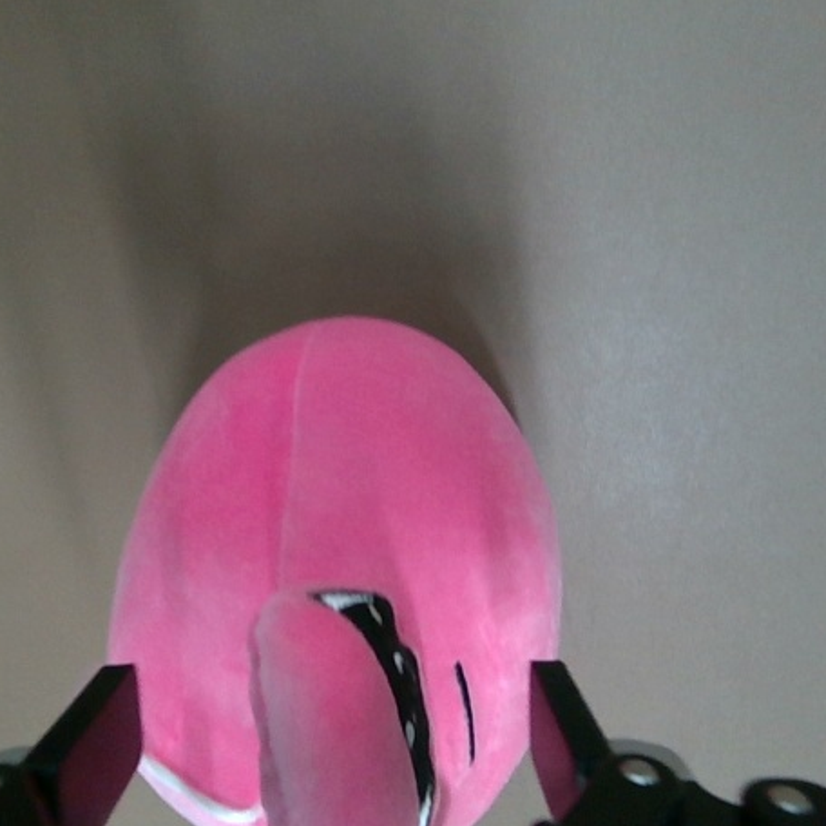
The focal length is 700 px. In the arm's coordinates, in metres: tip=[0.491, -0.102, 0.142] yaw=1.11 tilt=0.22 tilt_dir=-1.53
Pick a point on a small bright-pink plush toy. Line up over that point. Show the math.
Small bright-pink plush toy: pixel (337, 593)
Where the gripper would land: (335, 678)
Offset right in the image ≈ 0.004 m
Offset up in the image ≈ 0.026 m
Image right, in the arm's axes = (cos(yaw), sin(yaw)) = (cos(1.11), sin(1.11)) = (0.445, 0.896)
Image up, in the arm's axes = (-sin(yaw), cos(yaw)) = (-0.896, 0.445)
Move = offset right × image right + offset up × image up = 0.004 × (0.445, 0.896) + 0.026 × (-0.896, 0.445) = (-0.022, 0.015) m
Target = tip + move = (0.491, -0.102) + (-0.022, 0.015) = (0.469, -0.087) m
Length of the move = √((-0.022)² + 0.015²) = 0.027 m
Lined up already (within 0.02 m)? 0.027 ≥ 0.02, so no
